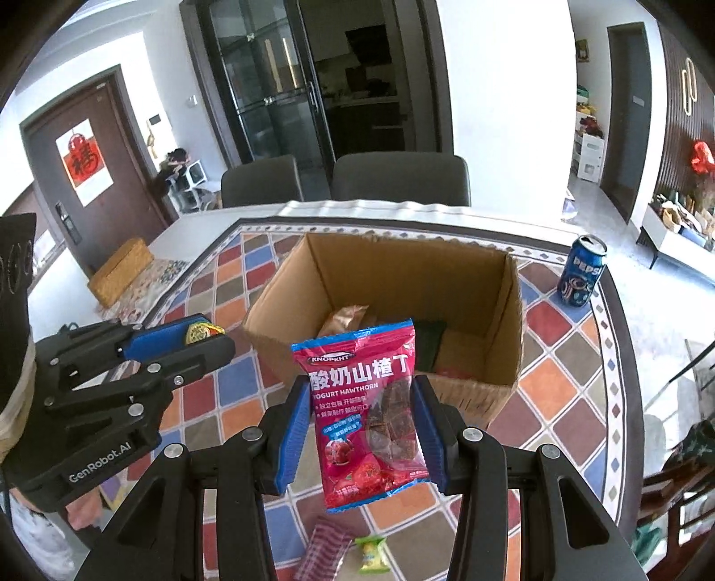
* **more distant of pixel column 536, row 125 / pixel column 201, row 391:** pixel column 536, row 125
* **more distant of pixel column 513, row 175 / pixel column 300, row 153:** pixel column 300, row 153
* **more distant of pixel column 325, row 193 / pixel column 535, row 386:** pixel column 325, row 193
* **distance camera to pixel column 269, row 106:** 133.9 centimetres
* **pixel column 513, row 175 ↔ pixel column 201, row 391 distance:** 145.3 centimetres
* **pixel column 300, row 153 to pixel column 269, row 106 straight line:** 40.8 centimetres
